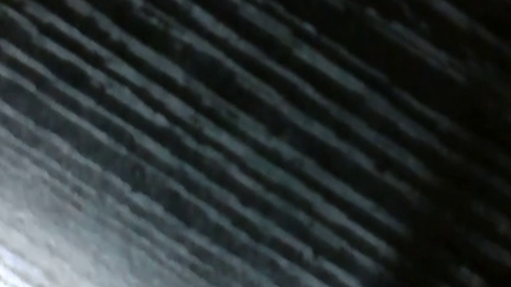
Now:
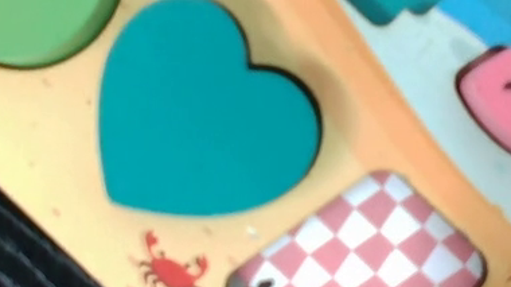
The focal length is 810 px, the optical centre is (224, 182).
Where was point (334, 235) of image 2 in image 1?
out of view
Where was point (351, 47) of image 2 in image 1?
out of view
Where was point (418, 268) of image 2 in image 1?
out of view
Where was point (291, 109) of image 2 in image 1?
out of view
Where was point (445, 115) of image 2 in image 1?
out of view
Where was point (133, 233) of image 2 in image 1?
out of view
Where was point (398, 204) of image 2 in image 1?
out of view
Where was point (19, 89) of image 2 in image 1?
out of view
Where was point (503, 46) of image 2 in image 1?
out of view
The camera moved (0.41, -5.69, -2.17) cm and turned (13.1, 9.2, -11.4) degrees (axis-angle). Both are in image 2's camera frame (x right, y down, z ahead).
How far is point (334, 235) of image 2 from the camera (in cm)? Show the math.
Match in image 1: out of view, so can't triangulate
Depth by eye ~ 13.2 cm
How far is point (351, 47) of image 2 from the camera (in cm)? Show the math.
Match in image 1: out of view, so can't triangulate
Depth by eye ~ 12.6 cm
